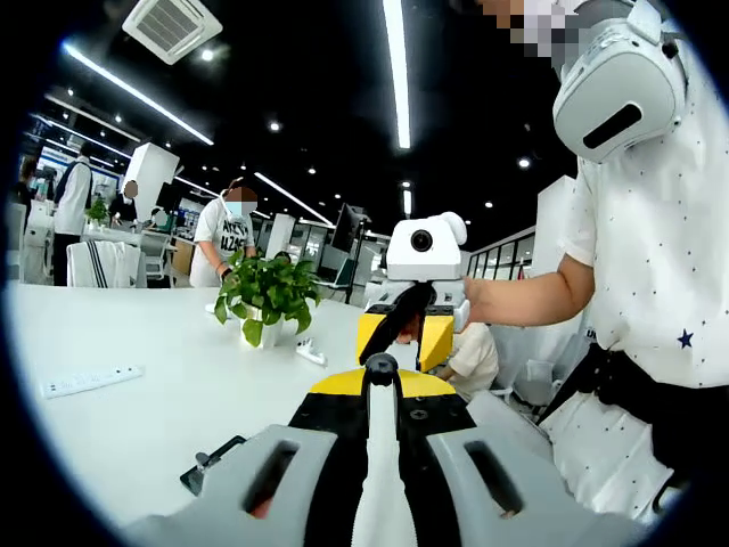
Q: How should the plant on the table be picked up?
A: Hold it by the pot, keep it upright, and avoid squeezing the leaves.
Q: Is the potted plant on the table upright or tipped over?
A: The potted plant is standing upright.
Q: Tell me if the spot at (x=381, y=318) is nearer to the camera than 0.4ft. Format: JSON
A: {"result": false}
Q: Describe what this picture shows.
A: A wide-angle view from a gripper shows a white table with a leafy potted plant and a few small items on it, another gripper with yellow parts held by a person in a white shirt, and other people in a dark-ceilinged office.
